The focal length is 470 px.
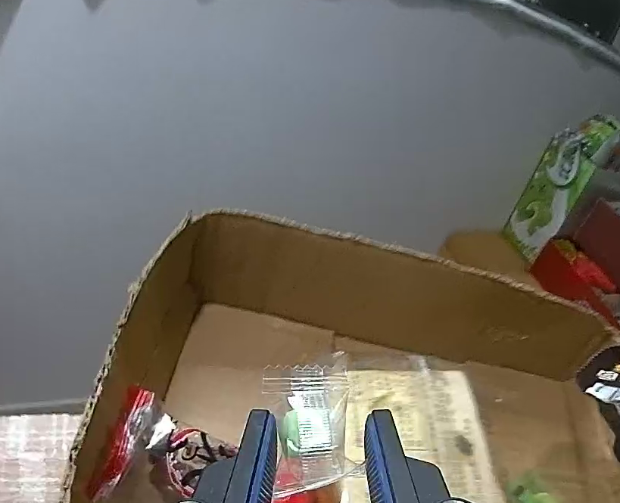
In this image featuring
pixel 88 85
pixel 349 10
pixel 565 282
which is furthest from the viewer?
pixel 565 282

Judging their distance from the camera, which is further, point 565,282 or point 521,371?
point 565,282

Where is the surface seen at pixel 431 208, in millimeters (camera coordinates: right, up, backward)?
(207, 77, -785)

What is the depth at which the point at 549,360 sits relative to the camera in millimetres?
261

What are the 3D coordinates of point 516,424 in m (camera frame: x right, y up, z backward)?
(0.119, -0.097, -0.235)

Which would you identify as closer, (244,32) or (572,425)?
(572,425)

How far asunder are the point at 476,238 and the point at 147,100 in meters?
0.645

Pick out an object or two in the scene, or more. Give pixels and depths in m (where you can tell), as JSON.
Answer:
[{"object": "red-edged packet", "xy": [126, 445], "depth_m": 0.148}, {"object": "open cardboard box", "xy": [368, 271], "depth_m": 0.241}, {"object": "clear wrapped cracker pack", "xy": [412, 444]}]

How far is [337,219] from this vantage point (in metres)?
0.728

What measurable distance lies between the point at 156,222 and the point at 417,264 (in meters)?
0.464

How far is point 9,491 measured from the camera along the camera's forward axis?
0.153 meters

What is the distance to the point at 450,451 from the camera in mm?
177

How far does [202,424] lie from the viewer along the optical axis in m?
0.200

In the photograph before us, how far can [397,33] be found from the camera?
1.797 feet

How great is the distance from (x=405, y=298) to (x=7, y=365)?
0.745 metres

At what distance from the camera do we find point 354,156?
0.656 m

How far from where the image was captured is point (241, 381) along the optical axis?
223 millimetres

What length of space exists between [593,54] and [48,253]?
3.028 ft
